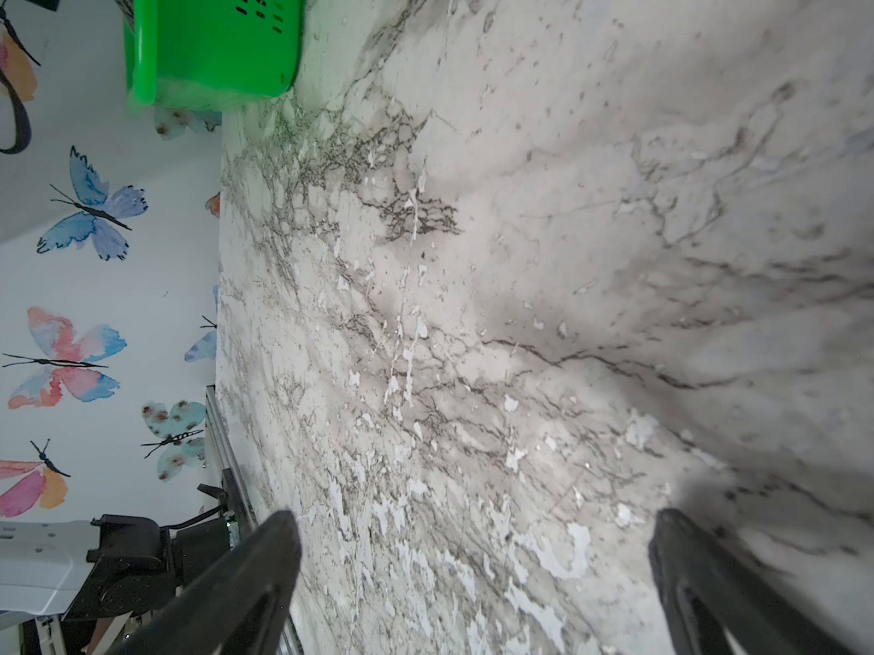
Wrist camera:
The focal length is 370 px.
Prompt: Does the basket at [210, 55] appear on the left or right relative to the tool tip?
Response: Looks like left.

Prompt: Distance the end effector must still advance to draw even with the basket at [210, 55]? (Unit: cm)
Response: Roughly 23.2cm ahead of the tips.

